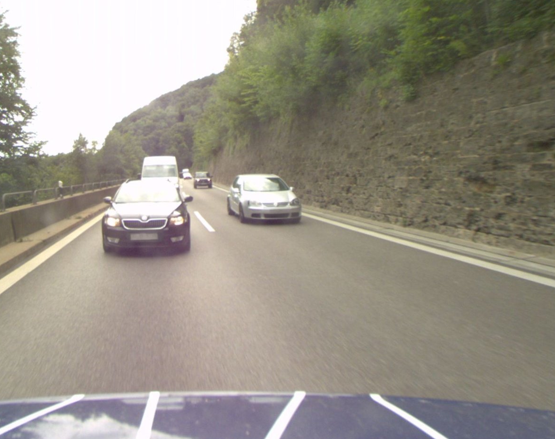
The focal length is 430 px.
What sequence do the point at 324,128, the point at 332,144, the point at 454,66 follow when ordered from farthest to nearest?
the point at 324,128, the point at 332,144, the point at 454,66

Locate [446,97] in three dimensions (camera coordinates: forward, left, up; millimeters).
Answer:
(11263, -3704, 2880)

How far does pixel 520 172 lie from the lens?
8.93 m

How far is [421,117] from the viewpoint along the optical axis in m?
12.1

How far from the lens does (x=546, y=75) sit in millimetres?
8785

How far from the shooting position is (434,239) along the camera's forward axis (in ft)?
34.1

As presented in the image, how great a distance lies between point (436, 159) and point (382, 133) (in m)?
2.94

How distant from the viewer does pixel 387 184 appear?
13072 mm

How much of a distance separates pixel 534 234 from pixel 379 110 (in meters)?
7.01

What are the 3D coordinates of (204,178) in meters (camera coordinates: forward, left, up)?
(43.08, 7.54, 4.10)

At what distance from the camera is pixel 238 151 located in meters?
41.1

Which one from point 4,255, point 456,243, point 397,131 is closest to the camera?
point 4,255

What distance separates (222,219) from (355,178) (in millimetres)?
4489

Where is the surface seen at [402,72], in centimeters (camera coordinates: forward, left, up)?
(1297, -325, 410)

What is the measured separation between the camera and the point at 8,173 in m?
24.0

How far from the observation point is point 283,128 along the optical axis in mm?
25181

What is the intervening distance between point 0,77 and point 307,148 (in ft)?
61.2

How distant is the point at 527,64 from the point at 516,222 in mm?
2941

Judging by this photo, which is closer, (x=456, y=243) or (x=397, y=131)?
(x=456, y=243)

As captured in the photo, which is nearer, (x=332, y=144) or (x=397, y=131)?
(x=397, y=131)

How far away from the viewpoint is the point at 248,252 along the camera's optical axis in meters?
8.96

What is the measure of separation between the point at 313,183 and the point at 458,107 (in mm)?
8416
